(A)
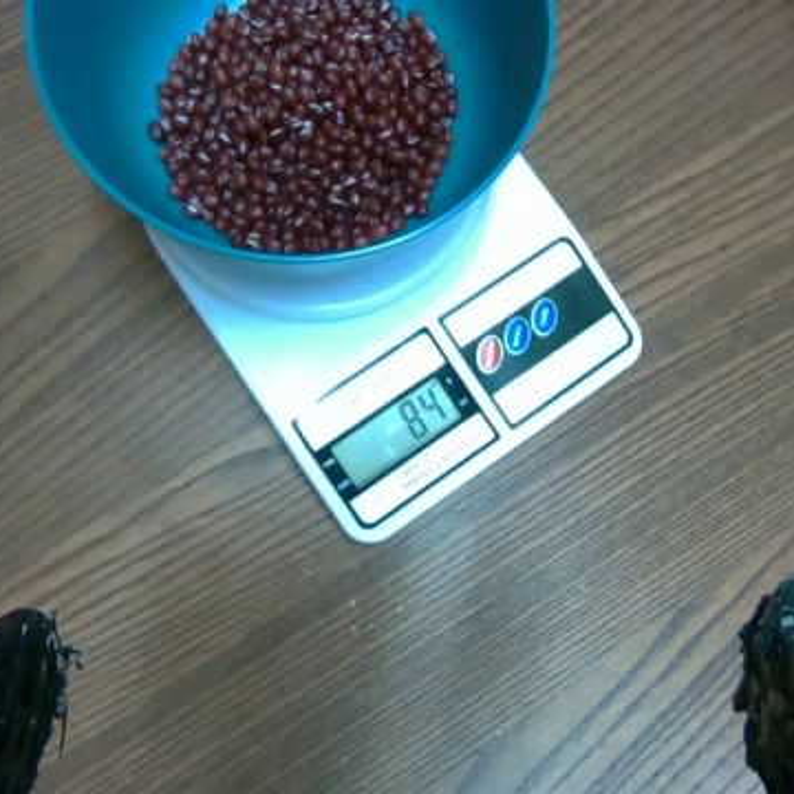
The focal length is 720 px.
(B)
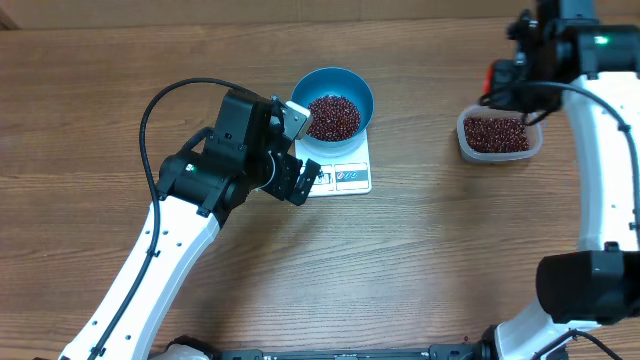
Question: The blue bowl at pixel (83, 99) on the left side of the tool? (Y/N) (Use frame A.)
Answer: Y

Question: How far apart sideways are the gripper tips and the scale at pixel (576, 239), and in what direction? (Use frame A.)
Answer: 7.1 cm right, roughly.

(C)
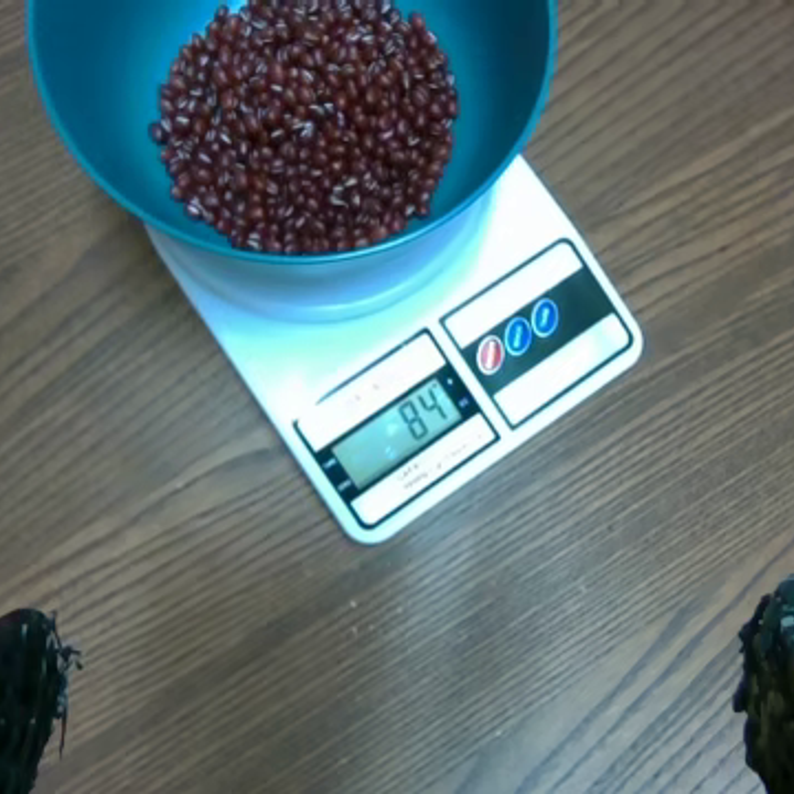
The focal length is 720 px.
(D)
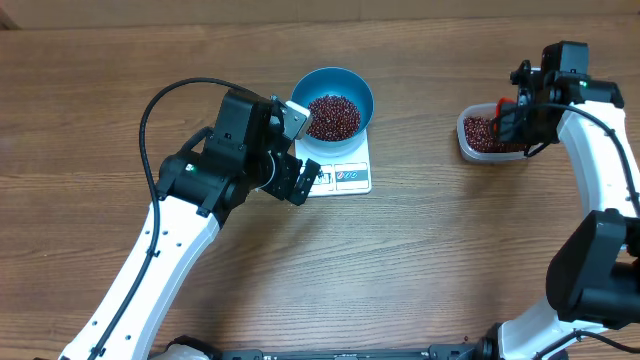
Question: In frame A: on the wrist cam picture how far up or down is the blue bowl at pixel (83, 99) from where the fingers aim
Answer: That's 5.7 cm up, gripper frame.

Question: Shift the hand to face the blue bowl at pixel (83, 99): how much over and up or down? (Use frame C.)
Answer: It needs 10.8 cm left and 5.7 cm up.

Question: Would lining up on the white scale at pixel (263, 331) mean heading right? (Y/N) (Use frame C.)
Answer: N

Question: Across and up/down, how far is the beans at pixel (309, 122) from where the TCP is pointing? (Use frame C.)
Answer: Jog 3.9 cm left and 4.7 cm up.

